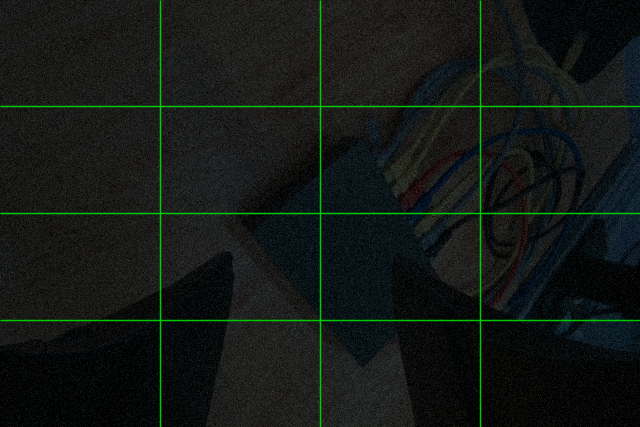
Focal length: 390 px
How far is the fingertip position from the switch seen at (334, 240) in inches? 5.0
